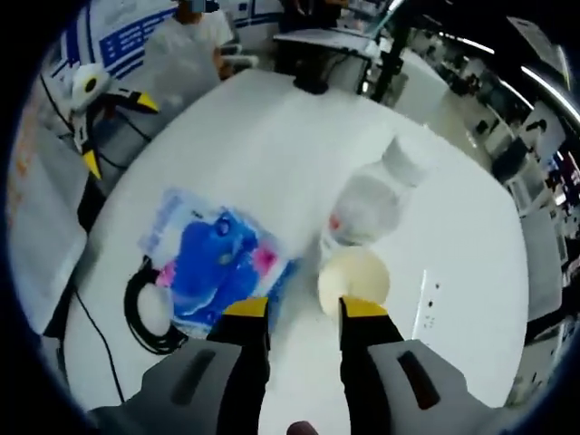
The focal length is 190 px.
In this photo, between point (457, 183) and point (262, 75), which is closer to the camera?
point (457, 183)

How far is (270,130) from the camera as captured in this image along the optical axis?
348mm

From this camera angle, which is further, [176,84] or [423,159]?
[176,84]

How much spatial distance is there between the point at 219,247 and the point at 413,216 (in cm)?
30.7

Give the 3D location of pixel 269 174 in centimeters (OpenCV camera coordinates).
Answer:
(-4.8, -5.9, 29.5)

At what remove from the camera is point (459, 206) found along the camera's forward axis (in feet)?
1.08

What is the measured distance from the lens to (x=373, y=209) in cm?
13.1

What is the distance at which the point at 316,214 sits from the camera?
10.73 inches

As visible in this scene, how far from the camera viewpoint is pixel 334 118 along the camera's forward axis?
0.40 metres

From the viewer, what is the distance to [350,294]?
5.92 inches

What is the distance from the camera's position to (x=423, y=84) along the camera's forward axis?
1.18 metres

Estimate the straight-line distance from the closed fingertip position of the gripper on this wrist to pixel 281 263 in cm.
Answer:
9.2

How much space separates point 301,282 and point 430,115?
2.05 m

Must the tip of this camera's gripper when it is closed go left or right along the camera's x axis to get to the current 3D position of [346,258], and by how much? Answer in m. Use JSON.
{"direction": "right", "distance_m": 0.030}

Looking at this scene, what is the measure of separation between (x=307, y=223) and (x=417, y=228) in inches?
7.52

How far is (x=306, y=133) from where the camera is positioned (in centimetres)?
35.4

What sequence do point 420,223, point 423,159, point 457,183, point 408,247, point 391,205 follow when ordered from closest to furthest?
point 423,159
point 391,205
point 408,247
point 420,223
point 457,183

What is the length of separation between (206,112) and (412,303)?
1.775 ft

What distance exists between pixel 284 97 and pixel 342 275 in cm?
43.3

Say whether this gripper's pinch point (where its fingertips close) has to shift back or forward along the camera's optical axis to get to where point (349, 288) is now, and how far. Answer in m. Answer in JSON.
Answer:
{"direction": "forward", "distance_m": 0.025}

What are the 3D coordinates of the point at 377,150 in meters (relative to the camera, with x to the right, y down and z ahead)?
(0.160, -0.127, 0.361)

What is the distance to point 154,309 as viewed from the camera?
173 mm

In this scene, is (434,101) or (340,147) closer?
(340,147)

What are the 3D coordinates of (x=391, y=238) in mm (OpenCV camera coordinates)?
(141, 41, 269)

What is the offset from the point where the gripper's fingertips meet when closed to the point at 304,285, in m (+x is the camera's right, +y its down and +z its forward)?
(-0.005, 0.035, 0.096)

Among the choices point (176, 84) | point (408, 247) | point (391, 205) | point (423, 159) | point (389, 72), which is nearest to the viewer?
point (423, 159)

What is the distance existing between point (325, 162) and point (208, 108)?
30.9 cm
